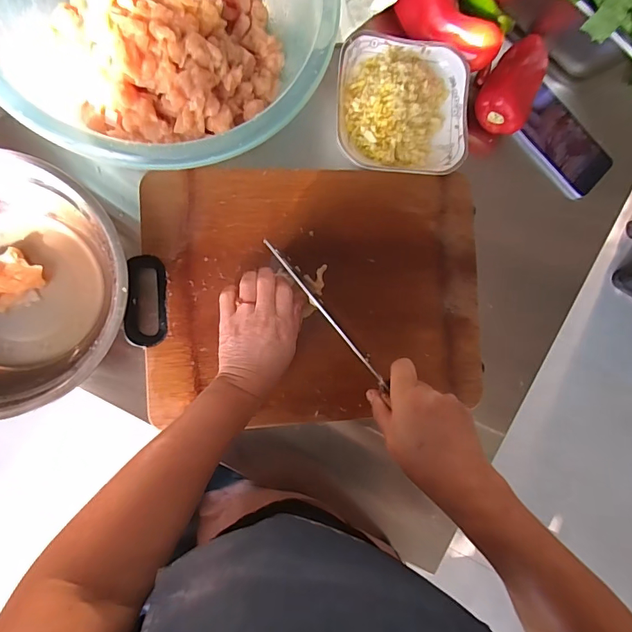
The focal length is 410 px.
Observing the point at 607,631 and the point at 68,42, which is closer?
the point at 607,631

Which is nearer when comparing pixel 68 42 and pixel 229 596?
pixel 229 596

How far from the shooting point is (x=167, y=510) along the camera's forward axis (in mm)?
331

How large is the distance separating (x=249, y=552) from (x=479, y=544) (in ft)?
0.59

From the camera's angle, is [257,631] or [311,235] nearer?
[257,631]

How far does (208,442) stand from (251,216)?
0.816 ft

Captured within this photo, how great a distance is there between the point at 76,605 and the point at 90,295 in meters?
0.30

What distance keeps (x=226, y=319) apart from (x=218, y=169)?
0.572 feet

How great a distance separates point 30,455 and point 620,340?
6.361 feet

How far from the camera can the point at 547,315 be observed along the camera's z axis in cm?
57.4

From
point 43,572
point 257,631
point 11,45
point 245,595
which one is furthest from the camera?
point 11,45

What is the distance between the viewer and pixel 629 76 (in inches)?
22.76

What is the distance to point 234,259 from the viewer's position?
1.528ft

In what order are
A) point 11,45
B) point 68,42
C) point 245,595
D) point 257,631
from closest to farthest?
point 257,631, point 245,595, point 11,45, point 68,42

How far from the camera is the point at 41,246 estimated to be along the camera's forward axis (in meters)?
0.44

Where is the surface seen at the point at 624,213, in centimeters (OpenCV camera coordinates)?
(113.7, -37.7, 152.4)

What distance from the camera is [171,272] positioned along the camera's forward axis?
0.46 metres

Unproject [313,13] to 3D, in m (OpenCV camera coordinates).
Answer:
(-0.003, -0.294, 0.402)

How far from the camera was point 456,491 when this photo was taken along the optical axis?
32.1cm

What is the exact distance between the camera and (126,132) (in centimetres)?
44.2

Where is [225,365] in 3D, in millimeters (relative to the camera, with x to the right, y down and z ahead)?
(-94, 51, 430)

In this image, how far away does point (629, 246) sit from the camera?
1.46m

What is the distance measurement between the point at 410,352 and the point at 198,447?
0.27 metres
